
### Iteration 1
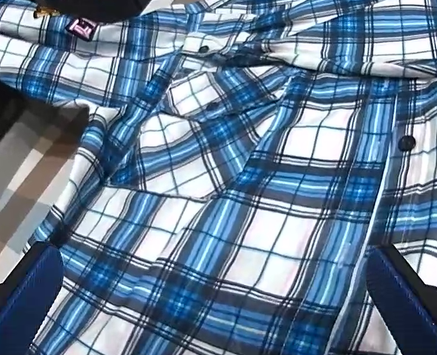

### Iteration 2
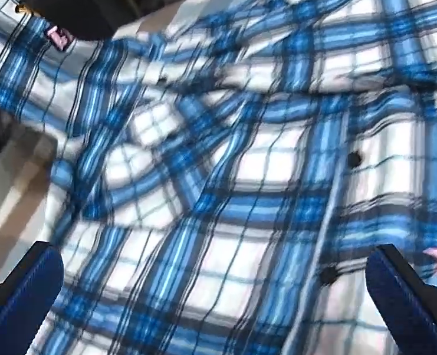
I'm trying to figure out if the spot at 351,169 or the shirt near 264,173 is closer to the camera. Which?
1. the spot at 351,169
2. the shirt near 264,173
1
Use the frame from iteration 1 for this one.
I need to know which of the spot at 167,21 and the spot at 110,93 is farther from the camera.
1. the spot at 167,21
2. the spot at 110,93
1
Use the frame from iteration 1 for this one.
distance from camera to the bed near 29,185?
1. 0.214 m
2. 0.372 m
2
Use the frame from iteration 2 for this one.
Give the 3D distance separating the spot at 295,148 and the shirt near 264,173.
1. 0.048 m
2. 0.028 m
2
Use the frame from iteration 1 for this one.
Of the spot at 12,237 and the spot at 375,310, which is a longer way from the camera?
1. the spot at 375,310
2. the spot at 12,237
2
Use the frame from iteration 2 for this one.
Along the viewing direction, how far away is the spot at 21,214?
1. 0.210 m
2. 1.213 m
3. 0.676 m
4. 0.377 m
4
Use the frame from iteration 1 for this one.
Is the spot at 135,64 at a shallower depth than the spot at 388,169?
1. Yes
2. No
2
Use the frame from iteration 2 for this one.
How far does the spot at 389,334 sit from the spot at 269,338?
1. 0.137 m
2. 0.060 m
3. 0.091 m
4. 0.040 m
2
